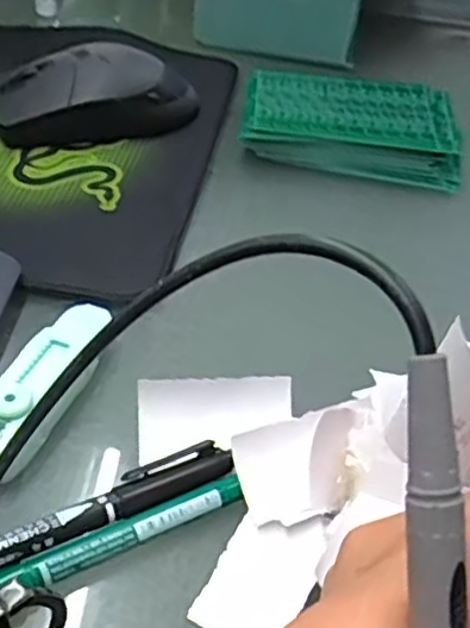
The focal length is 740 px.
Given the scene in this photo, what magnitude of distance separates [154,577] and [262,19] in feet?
1.31

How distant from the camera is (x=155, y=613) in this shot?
218mm

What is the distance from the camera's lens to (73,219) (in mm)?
373

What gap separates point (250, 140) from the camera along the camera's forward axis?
1.405 feet

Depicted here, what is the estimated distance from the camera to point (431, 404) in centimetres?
12.4

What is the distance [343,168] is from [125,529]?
26.4 centimetres

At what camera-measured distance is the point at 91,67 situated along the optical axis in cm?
41.9

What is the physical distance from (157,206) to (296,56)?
20.0 centimetres

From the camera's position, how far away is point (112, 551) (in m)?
0.23

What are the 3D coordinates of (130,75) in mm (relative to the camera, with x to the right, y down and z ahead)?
(-56, -121, 423)

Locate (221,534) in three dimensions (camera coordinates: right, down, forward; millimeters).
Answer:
(-4, 74, 240)

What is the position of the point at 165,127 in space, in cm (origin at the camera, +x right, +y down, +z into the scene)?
(-4.0, -10.0, 44.6)

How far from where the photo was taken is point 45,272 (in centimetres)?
33.6

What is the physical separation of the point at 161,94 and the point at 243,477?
0.27 m

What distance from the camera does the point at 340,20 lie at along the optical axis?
0.52 m

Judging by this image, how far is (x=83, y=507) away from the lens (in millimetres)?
228
